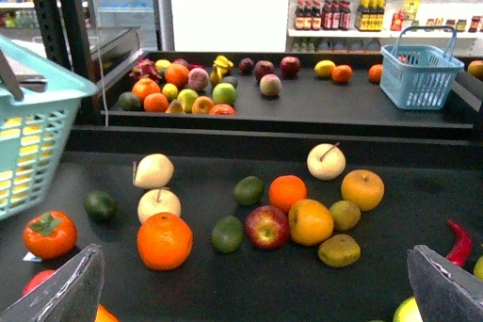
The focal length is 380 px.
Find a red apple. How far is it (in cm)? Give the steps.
Location: (267, 226)
Edges: (266, 205), (266, 249)
Span in the image = 249 - 205 = 44 px
True span ≈ 7.8 cm
Depth = focal length * true span / span in the image = 380 * 7.8 / 44 = 67.4 cm
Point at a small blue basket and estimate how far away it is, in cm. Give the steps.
Location: (417, 76)
Edges: (382, 67), (463, 67)
Span in the image = 463 - 382 = 81 px
True span ≈ 26.6 cm
Depth = focal length * true span / span in the image = 380 * 26.6 / 81 = 124.8 cm
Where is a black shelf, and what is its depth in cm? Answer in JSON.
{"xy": [232, 321], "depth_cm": 56.2}
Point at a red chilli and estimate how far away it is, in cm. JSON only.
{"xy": [459, 243], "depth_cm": 66.9}
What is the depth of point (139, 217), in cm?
72.6
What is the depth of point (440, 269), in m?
0.09
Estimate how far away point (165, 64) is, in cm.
164.2
